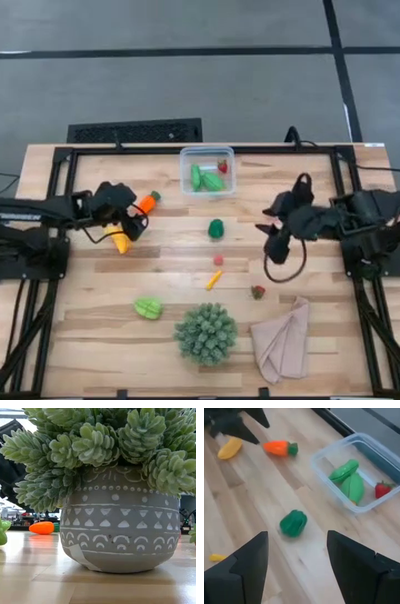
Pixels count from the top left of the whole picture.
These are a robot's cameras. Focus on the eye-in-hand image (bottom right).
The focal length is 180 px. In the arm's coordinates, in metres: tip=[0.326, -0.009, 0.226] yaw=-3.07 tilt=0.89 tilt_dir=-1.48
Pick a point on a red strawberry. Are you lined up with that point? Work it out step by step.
Red strawberry: at (382, 489)
Where the gripper would land if lowered straight down: (291, 585)
Error right in the image ~ 0.204 m
Error up in the image ~ 0.187 m
Image right, in the arm's axes = (cos(yaw), sin(yaw)) = (cos(-3.07), sin(-3.07)) = (-0.997, -0.072)
Image up, in the arm's axes = (-sin(yaw), cos(yaw)) = (0.072, -0.997)
Move = error right * image right + error up * image up = 0.204 * (-0.997, -0.072) + 0.187 * (0.072, -0.997) = (-0.190, -0.201) m
Goal = tip + move = (0.326, -0.009) + (-0.190, -0.201) = (0.136, -0.210) m
Distance to move = sqrt((-0.190)**2 + (-0.201)**2) = 0.277 m
Lined up (within 0.02 m)? 0.277 >= 0.02, so no
